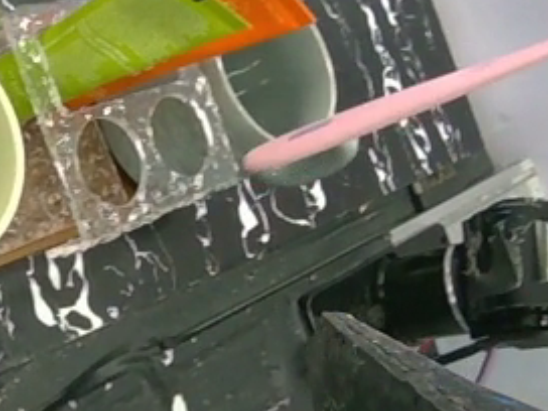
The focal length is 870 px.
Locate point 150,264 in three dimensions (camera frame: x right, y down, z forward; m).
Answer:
(-0.072, 0.034, 0.501)

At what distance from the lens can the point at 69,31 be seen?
1.053 ft

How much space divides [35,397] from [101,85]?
16.9cm

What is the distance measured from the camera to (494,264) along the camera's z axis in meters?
0.578

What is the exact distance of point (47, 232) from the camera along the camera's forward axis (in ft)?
1.265

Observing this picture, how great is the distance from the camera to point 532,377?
0.812 meters

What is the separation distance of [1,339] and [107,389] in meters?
0.074

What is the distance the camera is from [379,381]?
0.124m

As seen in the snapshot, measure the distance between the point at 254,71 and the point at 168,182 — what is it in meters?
0.138

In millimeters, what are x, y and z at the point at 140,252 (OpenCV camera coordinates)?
(-77, 27, 497)

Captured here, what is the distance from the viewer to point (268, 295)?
0.581m

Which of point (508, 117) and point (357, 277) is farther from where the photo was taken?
point (508, 117)

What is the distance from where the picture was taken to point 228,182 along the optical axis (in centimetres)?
40.4

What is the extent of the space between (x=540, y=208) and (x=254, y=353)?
192 millimetres

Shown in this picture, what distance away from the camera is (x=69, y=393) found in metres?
0.441

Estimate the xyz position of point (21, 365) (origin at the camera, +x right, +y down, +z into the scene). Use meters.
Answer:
(-0.125, 0.080, 0.419)

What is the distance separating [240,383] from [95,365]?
0.367ft

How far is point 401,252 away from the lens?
2.247 ft

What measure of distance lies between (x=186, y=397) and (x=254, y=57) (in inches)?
7.70
